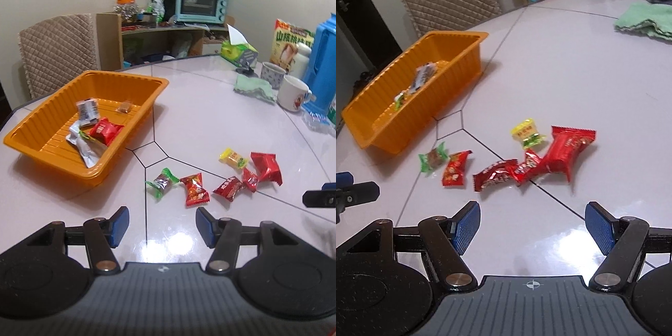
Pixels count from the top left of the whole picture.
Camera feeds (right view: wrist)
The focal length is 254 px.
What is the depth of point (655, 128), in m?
0.268
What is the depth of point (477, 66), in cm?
42.4
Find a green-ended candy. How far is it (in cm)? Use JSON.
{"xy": [432, 157], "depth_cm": 31.8}
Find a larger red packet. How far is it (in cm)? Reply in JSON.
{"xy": [567, 152], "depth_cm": 24.3}
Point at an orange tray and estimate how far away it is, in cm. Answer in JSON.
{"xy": [452, 80], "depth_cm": 38.9}
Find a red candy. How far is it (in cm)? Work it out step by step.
Pixel: (456, 168)
Edge pixels: (451, 187), (460, 151)
Size in the image = sqrt((460 - 451)^2 + (187 - 151)^2) = 37 px
True size: about 4.5 cm
Distance = focal length * true size / size in the image = 254 * 4.5 / 37 = 30.9 cm
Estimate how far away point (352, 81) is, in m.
2.342
